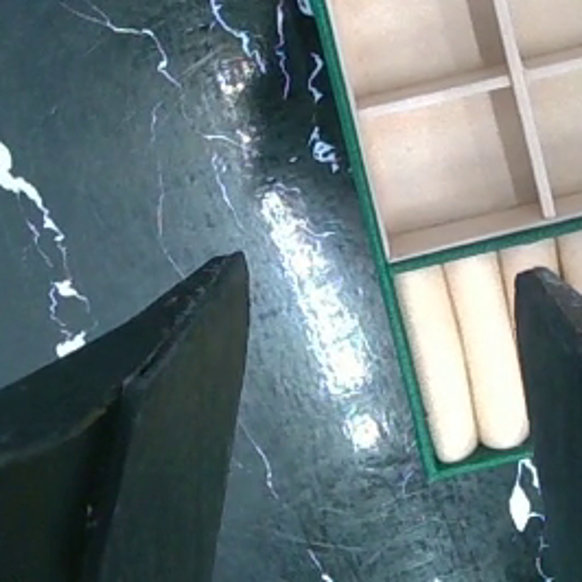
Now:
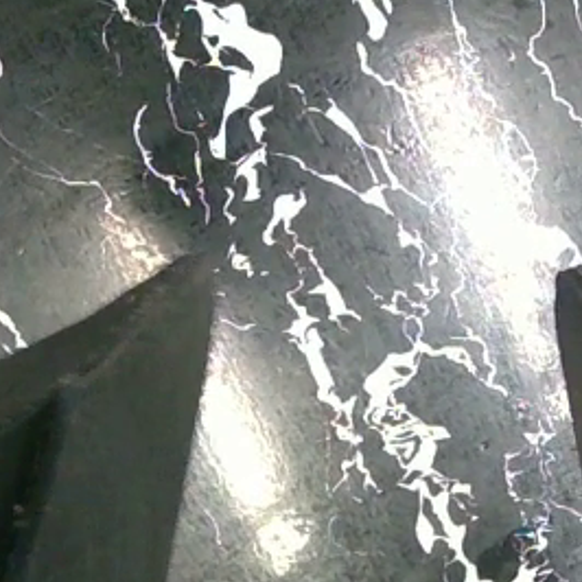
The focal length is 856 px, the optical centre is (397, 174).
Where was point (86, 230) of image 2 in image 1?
[133, 93]
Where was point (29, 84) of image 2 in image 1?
out of view
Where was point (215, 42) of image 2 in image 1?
out of view
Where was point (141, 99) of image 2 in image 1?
out of view
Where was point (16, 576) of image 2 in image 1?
on the gripper
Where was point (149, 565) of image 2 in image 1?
on the gripper
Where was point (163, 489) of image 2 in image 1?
on the gripper
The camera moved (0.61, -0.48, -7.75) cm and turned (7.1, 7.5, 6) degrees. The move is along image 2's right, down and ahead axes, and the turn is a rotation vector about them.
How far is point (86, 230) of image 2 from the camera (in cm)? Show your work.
Same point in image 1: (133, 93)
Lens distortion: small
Without the rotation = (133, 93) rotated by (-7.1, -7.5, -6) degrees = (3, 233)
Parallax in x = 3 - 86 = -83 px
Pixels from centre = 3 - 397 = -394 px
Depth = (focal length * move right - pixels from centre * move ahead) / parallax = (856 * 0.61 - (-394) * (-7.75)) / (-83) = (522.16 - 3053.5) / (-83) = -2531.34 / (-83) = 30.5 cm
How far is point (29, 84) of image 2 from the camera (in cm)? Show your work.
Same point in image 1: out of view, so can't triangulate
Depth: about 30.2 cm
